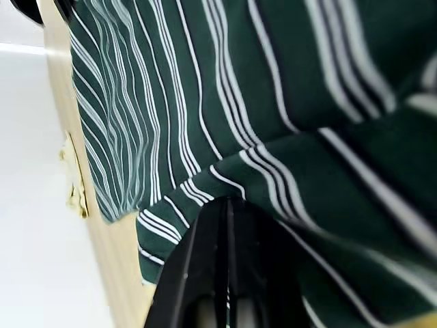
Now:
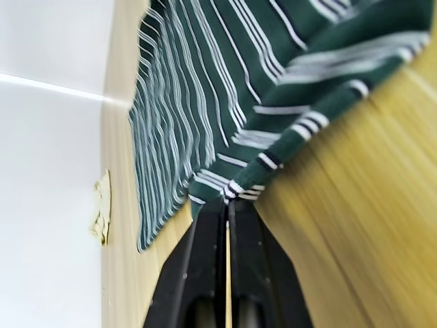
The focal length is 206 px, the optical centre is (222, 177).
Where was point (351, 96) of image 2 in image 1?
moved
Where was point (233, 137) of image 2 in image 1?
moved
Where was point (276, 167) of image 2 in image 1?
moved
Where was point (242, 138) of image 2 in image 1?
moved
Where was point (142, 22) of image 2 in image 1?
out of view
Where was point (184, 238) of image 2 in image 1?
on the gripper
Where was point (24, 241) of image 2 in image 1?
out of view
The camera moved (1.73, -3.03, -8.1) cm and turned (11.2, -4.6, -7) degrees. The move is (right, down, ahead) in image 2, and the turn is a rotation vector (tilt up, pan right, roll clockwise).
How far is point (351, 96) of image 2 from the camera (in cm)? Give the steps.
In image 1: it moved, so can't triangulate
Depth by eye: about 7.6 cm
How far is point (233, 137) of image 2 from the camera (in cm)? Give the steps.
In image 1: it moved, so can't triangulate
Depth by eye: about 12.6 cm
